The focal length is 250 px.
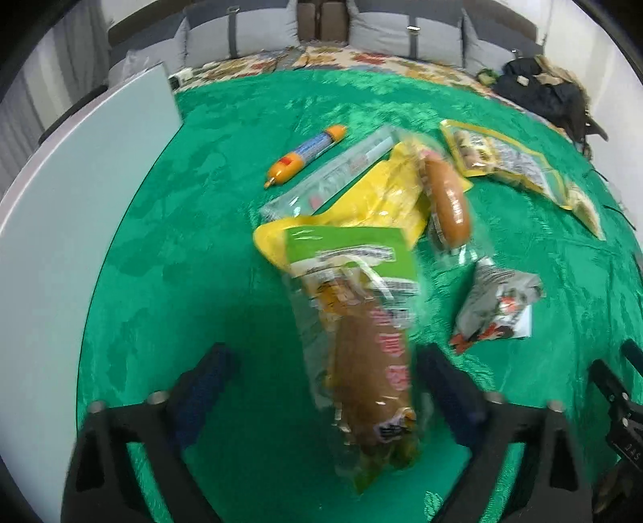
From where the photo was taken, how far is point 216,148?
200mm

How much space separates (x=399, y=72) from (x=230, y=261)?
0.808 meters

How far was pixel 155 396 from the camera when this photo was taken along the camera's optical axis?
2.50 inches

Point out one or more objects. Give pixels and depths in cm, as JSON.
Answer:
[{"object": "yellow wrapper", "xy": [373, 201], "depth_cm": 13.7}, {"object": "brown sausage", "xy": [369, 361], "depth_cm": 7.5}]

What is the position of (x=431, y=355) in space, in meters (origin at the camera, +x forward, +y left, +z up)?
(0.096, -0.046, -0.034)

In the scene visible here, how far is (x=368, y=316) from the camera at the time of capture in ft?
0.284

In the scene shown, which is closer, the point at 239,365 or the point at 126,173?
the point at 239,365

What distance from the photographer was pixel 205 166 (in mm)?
186

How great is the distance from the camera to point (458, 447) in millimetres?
87

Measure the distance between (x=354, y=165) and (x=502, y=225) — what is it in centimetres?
12.3

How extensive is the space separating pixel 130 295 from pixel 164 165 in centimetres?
14.6

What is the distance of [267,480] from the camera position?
0.272ft

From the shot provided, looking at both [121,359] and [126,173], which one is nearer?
[121,359]

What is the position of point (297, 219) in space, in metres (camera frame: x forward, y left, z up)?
(0.127, 0.014, 0.029)

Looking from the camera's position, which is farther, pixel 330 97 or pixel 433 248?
pixel 330 97

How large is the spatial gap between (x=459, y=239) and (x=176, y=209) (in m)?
0.198

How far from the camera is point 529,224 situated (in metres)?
0.156

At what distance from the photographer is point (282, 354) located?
0.113m
